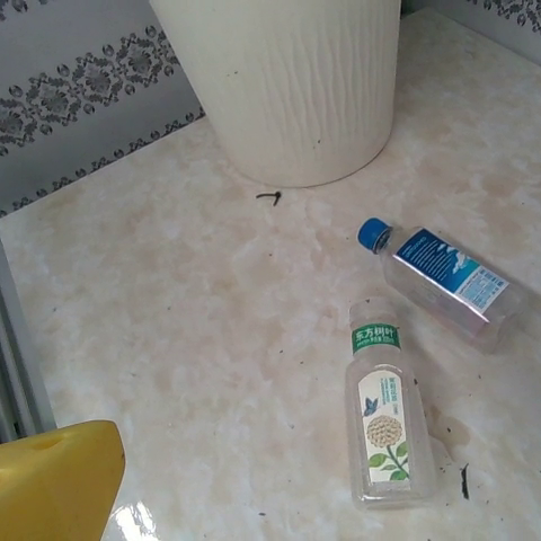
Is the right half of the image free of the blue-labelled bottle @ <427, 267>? No
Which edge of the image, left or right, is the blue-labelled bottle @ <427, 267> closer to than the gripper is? Right
